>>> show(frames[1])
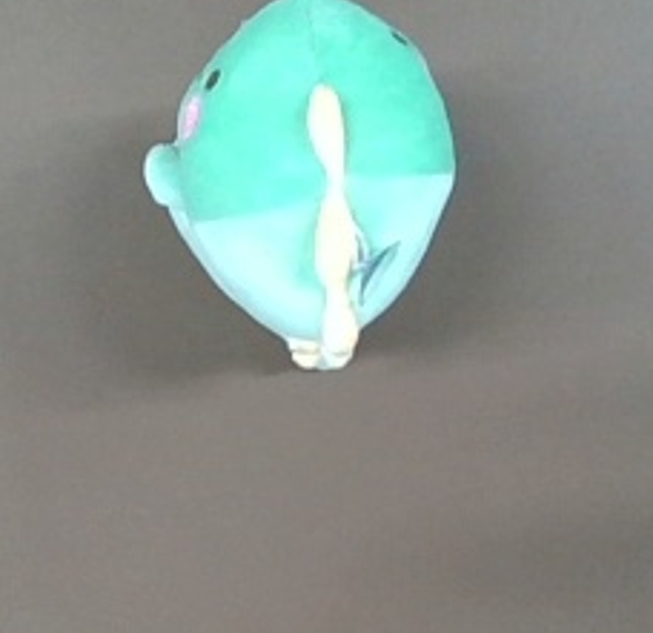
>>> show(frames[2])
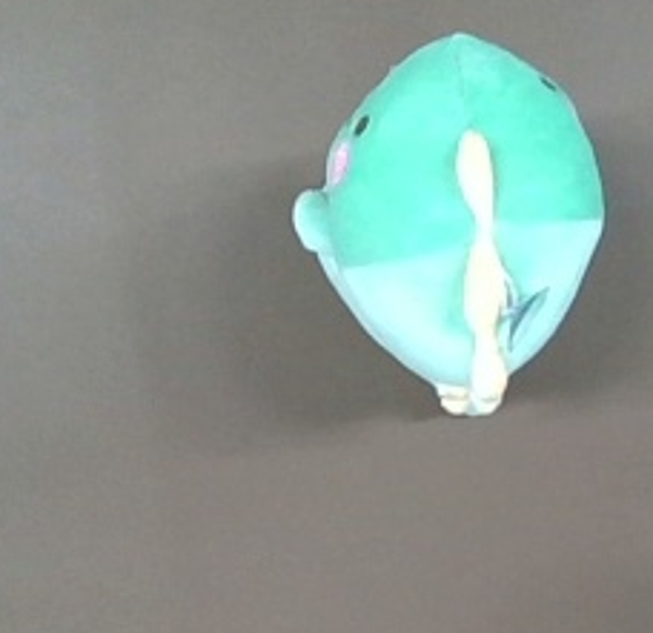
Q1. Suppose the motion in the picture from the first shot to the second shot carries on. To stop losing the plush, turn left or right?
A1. right

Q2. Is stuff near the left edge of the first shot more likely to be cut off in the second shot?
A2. no

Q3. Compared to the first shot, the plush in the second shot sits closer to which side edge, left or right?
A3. right

